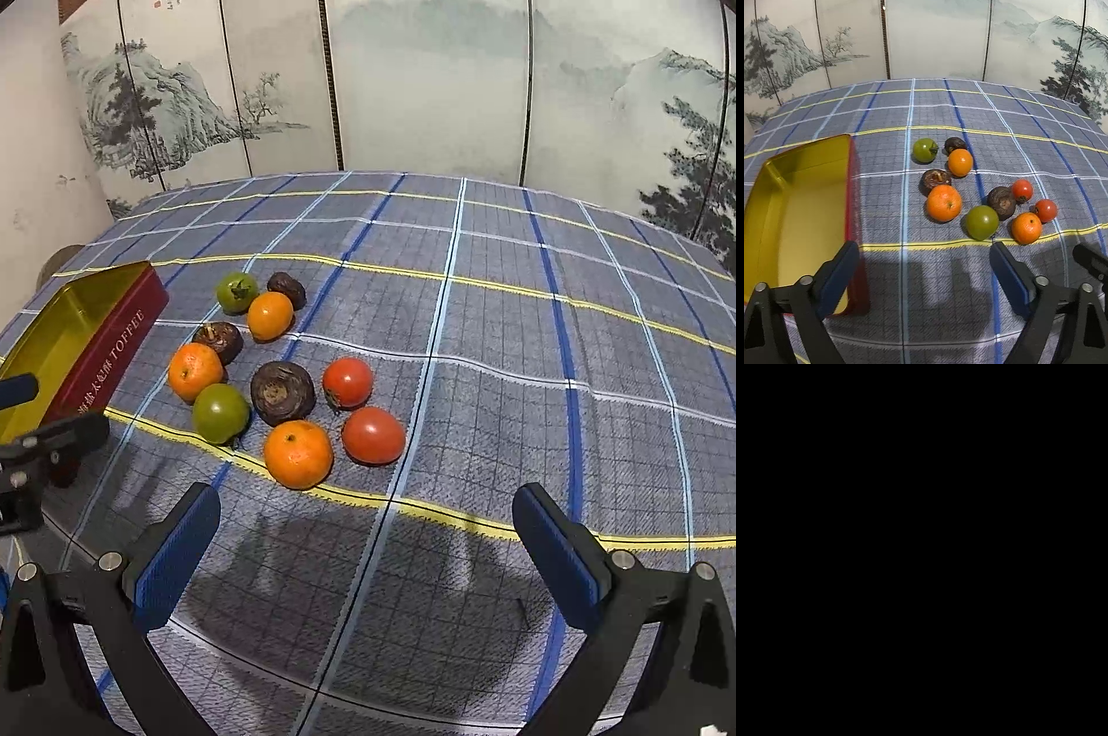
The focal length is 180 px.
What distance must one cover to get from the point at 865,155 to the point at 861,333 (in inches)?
9.93

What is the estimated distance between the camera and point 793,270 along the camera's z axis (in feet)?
0.51

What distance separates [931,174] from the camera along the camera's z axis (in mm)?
223

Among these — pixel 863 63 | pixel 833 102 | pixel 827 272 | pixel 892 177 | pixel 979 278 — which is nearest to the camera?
pixel 827 272

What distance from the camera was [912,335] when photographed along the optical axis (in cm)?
12.4

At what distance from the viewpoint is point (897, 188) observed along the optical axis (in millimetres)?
238

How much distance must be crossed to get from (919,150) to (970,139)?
0.11 meters

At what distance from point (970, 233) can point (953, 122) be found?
23.6cm

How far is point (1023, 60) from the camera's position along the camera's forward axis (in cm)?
66.6

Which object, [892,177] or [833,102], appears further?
[833,102]

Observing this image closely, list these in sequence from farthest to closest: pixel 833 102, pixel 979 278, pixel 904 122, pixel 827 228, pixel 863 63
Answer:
pixel 863 63 → pixel 833 102 → pixel 904 122 → pixel 827 228 → pixel 979 278

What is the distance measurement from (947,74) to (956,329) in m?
0.98

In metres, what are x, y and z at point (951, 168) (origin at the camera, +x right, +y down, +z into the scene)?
(0.035, -0.019, 0.241)

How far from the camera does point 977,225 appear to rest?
176 millimetres

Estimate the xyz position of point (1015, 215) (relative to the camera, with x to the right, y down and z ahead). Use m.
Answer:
(0.117, 0.042, 0.212)

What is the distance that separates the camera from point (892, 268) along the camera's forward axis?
0.17m

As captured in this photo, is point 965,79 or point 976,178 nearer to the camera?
point 976,178

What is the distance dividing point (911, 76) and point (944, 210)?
0.86 meters

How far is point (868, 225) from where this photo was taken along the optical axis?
20.3cm

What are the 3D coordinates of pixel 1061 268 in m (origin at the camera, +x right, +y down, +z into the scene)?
(0.169, 0.104, 0.157)

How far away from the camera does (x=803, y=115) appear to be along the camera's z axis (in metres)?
0.41

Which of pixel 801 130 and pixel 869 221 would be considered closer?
pixel 869 221

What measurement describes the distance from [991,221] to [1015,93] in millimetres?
520
